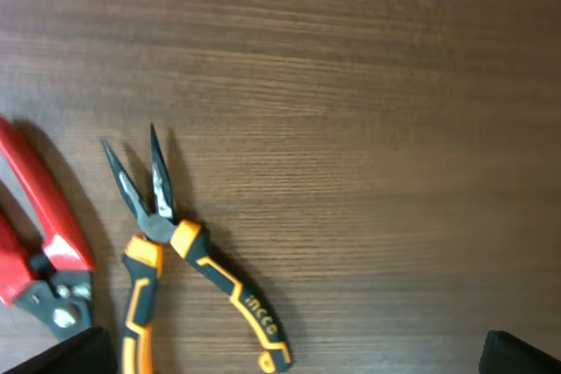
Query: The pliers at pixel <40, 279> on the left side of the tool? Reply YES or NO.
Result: YES
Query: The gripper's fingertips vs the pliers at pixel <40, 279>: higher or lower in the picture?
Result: lower
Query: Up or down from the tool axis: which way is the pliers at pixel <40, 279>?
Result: down
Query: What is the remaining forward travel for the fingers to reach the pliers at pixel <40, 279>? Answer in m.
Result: 0.10 metres
